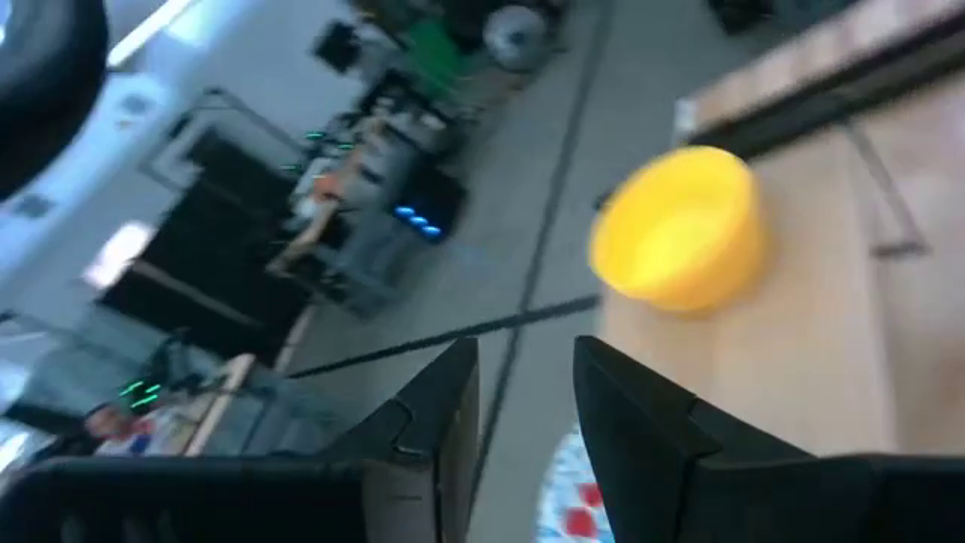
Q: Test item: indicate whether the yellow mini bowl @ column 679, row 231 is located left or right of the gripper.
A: Right.
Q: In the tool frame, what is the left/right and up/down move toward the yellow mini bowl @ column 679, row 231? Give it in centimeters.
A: 13.8 cm right, 4.0 cm down.
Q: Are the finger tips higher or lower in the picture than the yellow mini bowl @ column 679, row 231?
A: Lower.
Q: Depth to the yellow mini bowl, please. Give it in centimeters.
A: 37.5 cm.
